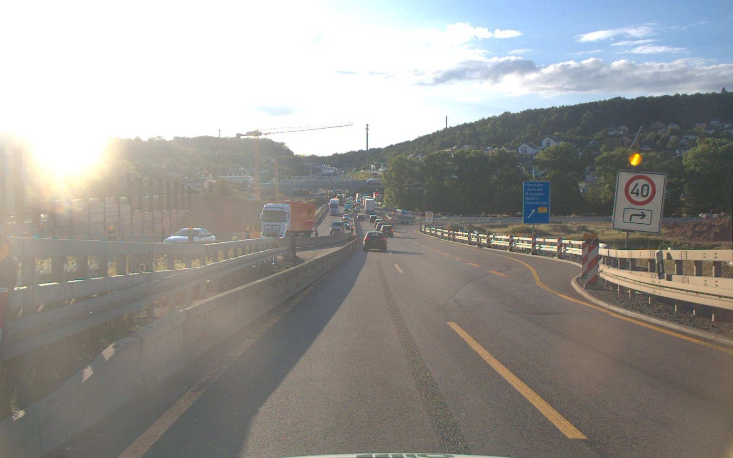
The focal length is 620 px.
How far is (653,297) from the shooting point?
528 inches

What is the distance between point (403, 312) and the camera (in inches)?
483

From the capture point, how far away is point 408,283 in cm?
1879

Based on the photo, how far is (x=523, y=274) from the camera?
80.6 feet

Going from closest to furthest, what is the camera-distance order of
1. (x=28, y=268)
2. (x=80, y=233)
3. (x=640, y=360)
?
(x=28, y=268)
(x=640, y=360)
(x=80, y=233)

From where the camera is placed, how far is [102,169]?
49316 mm

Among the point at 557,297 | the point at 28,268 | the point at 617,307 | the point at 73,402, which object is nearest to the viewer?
the point at 73,402

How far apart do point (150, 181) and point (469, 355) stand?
5889 cm

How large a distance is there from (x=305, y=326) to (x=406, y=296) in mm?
5530

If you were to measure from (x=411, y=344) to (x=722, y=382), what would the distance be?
12.5ft

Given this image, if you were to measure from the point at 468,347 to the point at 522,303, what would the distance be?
588 centimetres

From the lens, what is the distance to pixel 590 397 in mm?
5871

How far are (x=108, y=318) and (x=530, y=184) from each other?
41.4m

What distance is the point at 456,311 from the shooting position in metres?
12.3

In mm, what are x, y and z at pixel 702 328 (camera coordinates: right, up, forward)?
(5545, -1660, 10368)

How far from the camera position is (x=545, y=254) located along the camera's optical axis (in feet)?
138

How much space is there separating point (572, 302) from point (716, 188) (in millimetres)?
5581

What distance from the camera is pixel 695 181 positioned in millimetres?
16633

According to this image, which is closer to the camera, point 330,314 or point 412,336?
point 412,336

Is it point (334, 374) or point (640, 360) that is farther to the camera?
point (640, 360)

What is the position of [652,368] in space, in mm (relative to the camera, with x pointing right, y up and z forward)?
(3330, -1625, 7330)

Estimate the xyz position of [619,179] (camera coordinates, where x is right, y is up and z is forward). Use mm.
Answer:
(6478, 1155, 16187)
